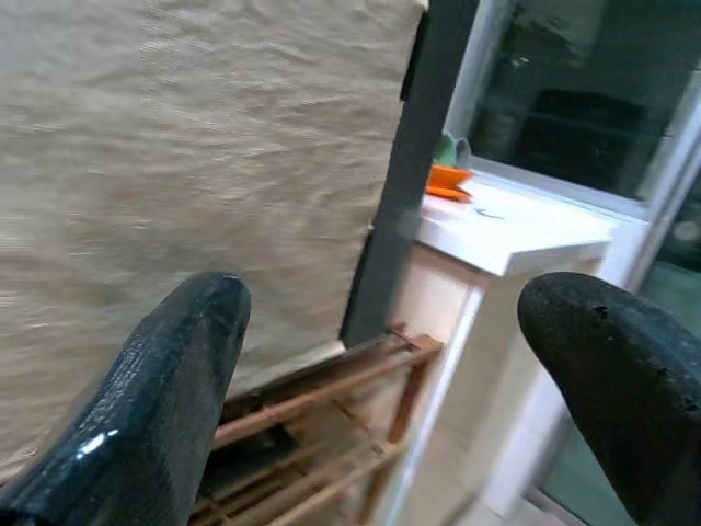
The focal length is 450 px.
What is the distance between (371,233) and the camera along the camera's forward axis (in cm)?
43.0

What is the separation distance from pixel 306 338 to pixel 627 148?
0.89 meters

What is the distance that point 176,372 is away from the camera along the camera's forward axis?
6.3cm

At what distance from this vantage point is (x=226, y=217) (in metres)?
0.30

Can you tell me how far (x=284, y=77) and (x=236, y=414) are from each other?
0.922ft

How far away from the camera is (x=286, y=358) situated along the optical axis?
403 mm

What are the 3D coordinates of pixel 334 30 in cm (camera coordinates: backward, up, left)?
(-30.8, 16.1, 1.1)

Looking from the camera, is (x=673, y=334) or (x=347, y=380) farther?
(x=347, y=380)

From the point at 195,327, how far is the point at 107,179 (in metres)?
0.20

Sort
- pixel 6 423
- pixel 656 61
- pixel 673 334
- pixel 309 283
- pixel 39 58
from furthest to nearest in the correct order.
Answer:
pixel 656 61
pixel 309 283
pixel 6 423
pixel 39 58
pixel 673 334

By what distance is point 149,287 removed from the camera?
0.27 metres

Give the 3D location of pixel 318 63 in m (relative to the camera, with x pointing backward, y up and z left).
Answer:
(-0.308, 0.137, 0.022)

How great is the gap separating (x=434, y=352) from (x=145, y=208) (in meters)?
0.46

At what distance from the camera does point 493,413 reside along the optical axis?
87.8cm

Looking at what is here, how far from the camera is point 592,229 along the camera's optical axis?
919 millimetres

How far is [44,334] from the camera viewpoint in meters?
0.24

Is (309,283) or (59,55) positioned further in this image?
(309,283)

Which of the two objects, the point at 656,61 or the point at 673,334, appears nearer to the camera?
the point at 673,334

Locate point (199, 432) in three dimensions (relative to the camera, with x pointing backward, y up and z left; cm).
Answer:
(-7.4, -2.9, 2.5)

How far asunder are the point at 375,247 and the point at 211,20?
0.837 ft

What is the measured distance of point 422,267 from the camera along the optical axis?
642 millimetres

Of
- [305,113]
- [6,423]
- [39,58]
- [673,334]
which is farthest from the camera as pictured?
[305,113]

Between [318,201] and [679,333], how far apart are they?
304 millimetres
